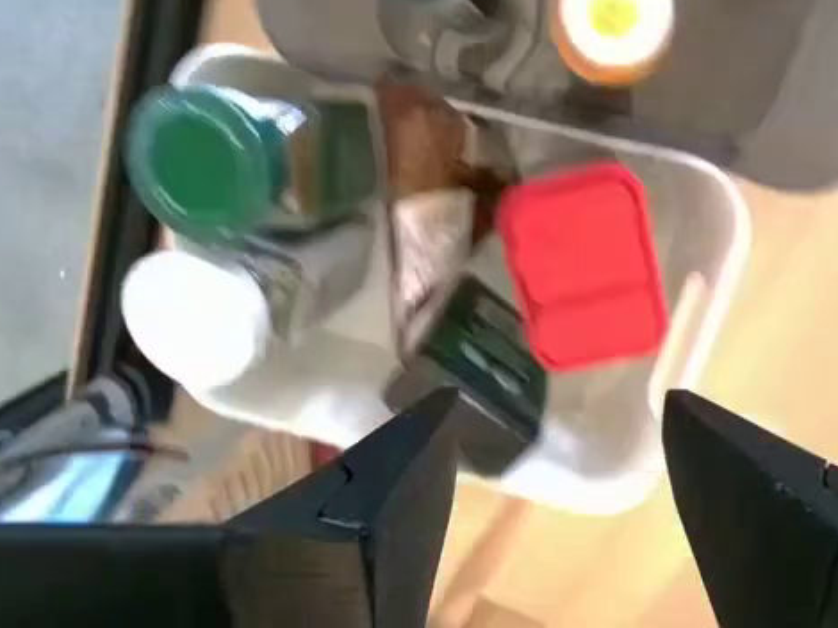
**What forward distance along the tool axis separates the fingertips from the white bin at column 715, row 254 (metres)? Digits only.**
0.095

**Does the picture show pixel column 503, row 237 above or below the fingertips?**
above

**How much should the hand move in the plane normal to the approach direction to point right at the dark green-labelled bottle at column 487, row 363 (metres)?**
0.018 to the left and 0.040 down

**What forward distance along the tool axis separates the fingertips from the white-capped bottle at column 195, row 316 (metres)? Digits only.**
0.075

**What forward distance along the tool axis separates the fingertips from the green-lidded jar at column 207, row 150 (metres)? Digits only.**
0.071

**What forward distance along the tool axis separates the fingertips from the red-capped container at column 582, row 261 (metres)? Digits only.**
0.084

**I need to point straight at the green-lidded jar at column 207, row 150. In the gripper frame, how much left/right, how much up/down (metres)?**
0.095 to the left and 0.043 up

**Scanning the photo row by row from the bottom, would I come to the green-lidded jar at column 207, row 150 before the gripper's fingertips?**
no

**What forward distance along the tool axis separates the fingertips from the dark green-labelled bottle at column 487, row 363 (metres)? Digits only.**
0.108

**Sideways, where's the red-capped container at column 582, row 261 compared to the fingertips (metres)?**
0.014 to the right

